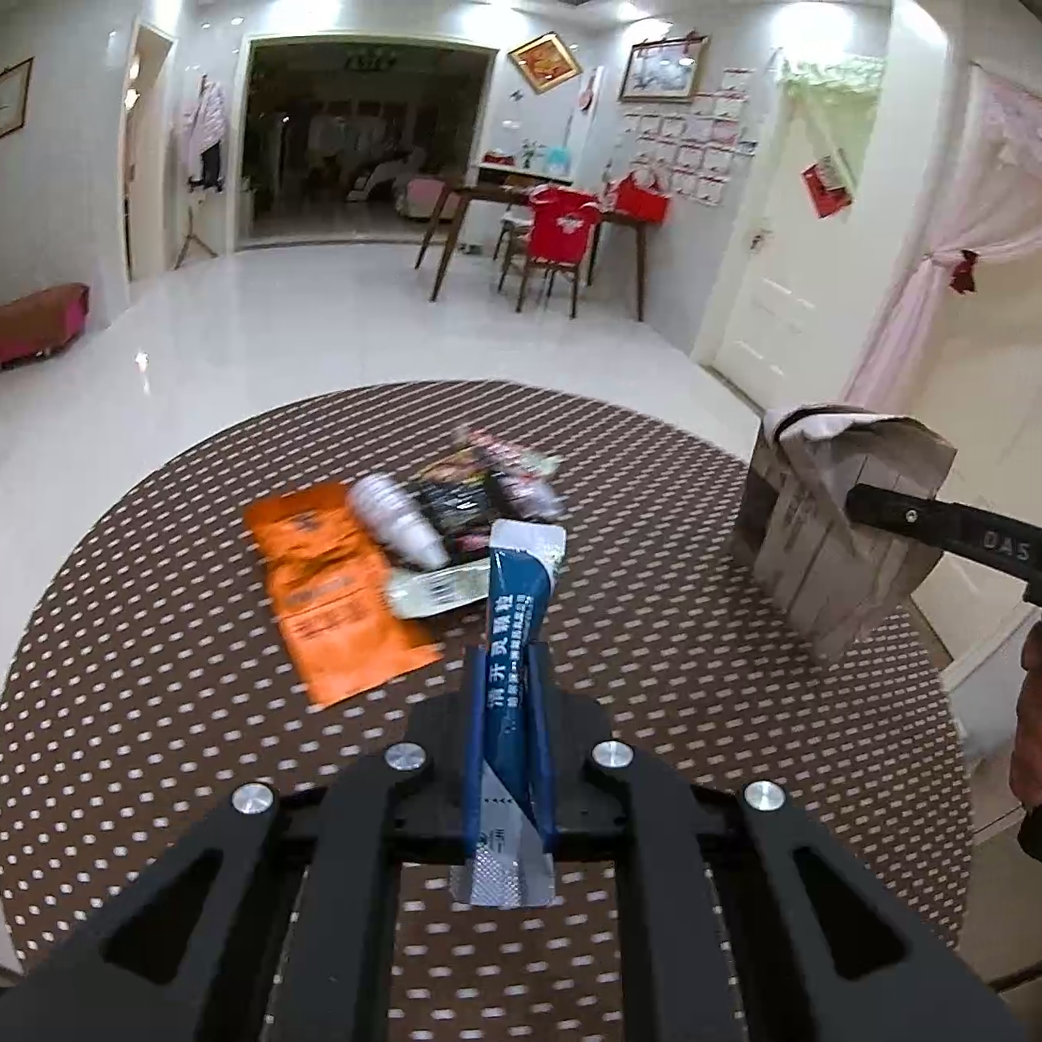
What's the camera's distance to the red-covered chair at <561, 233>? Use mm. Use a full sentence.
The distance from the camera to the red-covered chair at <561, 233> is 2411 mm.

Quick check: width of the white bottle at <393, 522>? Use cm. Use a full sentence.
The span of the white bottle at <393, 522> from edge to edge is 2.8 cm.

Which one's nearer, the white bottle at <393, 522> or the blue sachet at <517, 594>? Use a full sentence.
Depth-wise, of the white bottle at <393, 522> and the blue sachet at <517, 594>, the nearer is the blue sachet.

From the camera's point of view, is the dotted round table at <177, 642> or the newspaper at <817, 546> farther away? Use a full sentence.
Between the newspaper at <817, 546> and the dotted round table at <177, 642>, the one lying at greater depth is the newspaper.

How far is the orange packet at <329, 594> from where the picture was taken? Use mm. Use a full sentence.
Relative to the camera, the orange packet at <329, 594> sits at a depth of 219 mm.

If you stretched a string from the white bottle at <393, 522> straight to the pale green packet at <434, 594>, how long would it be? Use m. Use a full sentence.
The white bottle at <393, 522> and the pale green packet at <434, 594> sit about 0.043 m from each other.

